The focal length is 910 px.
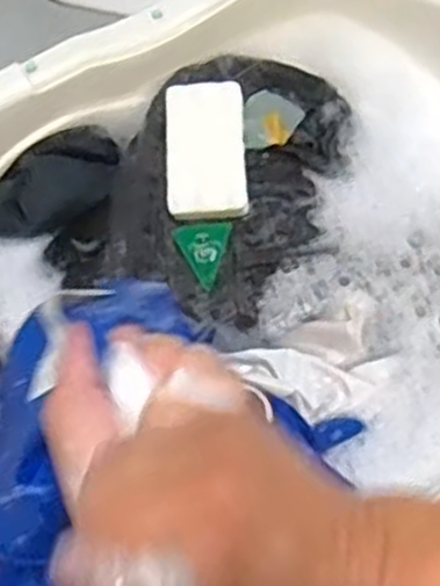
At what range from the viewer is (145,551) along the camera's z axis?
330mm

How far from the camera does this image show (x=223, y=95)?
0.795 meters

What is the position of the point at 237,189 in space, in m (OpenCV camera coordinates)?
(0.015, -0.089, 0.783)

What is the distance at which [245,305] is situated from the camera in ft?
2.561

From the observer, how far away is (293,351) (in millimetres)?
760

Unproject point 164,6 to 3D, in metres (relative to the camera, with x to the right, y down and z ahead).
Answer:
(-0.052, -0.263, 0.811)

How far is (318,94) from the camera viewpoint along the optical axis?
82.7 cm

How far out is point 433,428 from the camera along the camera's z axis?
0.729 m

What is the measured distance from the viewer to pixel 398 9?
0.787m

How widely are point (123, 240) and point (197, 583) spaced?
0.487m

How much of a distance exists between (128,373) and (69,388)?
0.041 m

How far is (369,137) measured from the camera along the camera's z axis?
823mm

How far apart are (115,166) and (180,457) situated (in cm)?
51.6

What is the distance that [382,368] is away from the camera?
74.9 centimetres

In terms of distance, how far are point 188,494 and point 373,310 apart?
46.7cm

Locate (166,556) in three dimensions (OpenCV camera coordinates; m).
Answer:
(-0.018, 0.087, 0.328)
